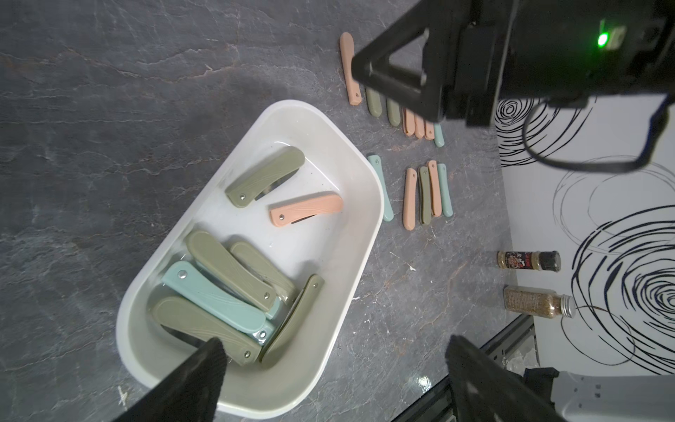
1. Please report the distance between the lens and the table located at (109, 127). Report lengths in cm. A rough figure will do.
20 centimeters.
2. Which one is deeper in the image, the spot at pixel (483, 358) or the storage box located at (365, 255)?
The storage box located at (365, 255).
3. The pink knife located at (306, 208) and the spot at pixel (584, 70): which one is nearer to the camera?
The spot at pixel (584, 70).
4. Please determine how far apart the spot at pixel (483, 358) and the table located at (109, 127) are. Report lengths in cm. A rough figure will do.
29 centimeters.
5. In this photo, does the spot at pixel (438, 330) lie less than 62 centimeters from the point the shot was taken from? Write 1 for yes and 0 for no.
1
